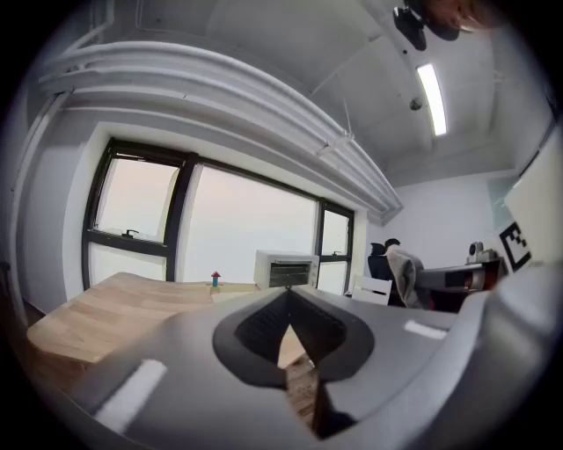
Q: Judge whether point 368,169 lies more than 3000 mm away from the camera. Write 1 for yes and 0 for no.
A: 0
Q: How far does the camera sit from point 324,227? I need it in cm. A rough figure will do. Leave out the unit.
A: 198
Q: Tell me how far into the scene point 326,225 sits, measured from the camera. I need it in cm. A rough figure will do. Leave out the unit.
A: 202
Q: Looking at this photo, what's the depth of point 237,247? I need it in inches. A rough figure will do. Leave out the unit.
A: 51
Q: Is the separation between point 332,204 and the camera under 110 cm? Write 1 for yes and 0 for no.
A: 0
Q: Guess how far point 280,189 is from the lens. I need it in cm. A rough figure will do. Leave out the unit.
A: 161
